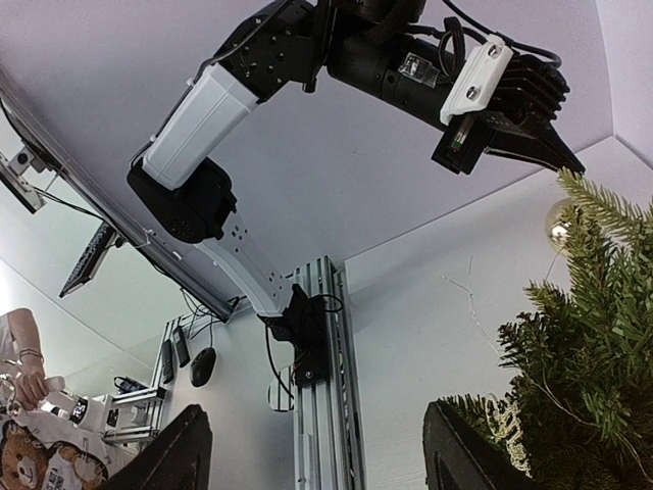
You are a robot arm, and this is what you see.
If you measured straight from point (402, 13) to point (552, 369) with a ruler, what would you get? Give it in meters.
0.233 m
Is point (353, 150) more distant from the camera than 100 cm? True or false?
false
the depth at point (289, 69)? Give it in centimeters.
23.4 cm
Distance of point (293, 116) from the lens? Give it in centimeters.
57.5 cm
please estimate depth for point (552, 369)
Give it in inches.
6.1 in
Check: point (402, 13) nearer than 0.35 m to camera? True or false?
true
